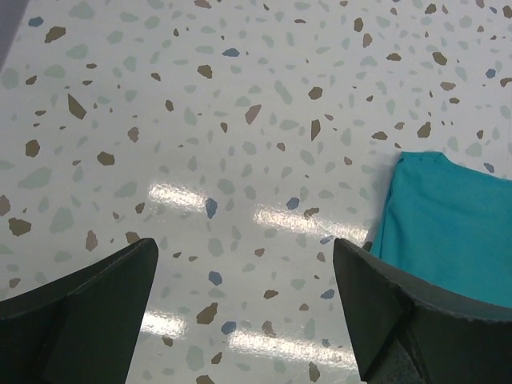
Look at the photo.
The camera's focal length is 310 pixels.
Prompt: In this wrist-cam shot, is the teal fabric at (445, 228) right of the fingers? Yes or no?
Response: yes

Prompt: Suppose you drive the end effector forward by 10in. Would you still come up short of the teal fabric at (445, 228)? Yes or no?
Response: no

